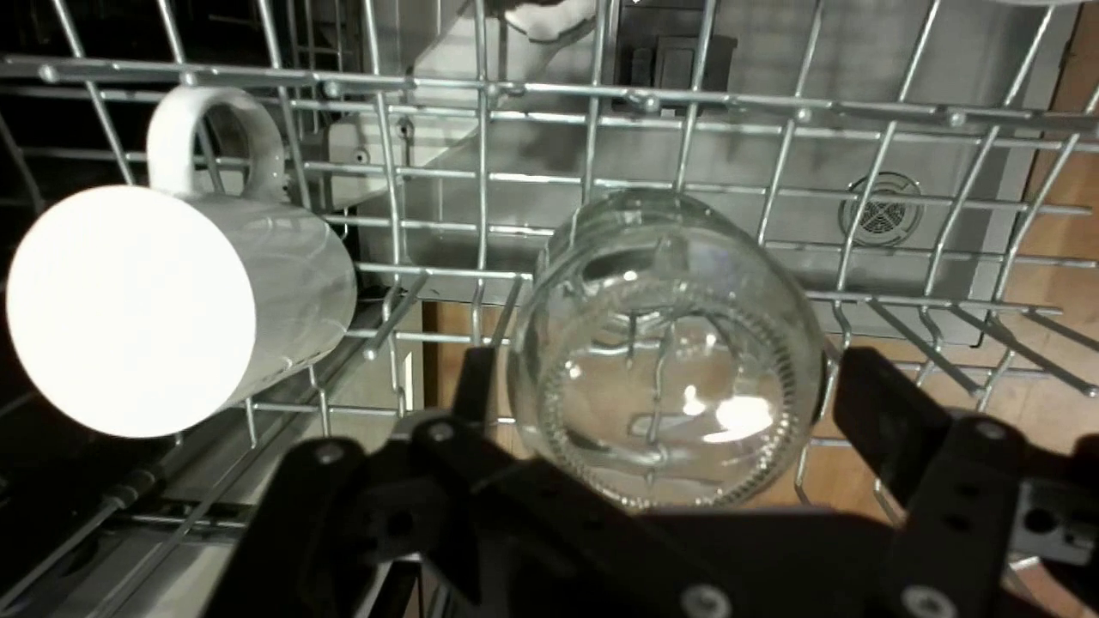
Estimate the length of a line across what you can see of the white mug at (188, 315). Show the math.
Actual span ≈ 7.8 cm
Edges: (113, 185), (239, 403)
Apparent span = √((239 - 113)² + (403 - 185)²) = 252 px
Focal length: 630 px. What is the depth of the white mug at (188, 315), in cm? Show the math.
Distance = focal length × actual span / apparent span = 630 × 7.8 / 252 = 19.5 cm
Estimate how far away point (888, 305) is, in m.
0.298
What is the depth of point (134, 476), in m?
0.308
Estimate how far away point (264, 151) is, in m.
0.266
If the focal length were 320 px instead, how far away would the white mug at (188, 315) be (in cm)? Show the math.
Distance = focal length × actual span / apparent span = 320 × 7.8 / 252 = 9.9 cm
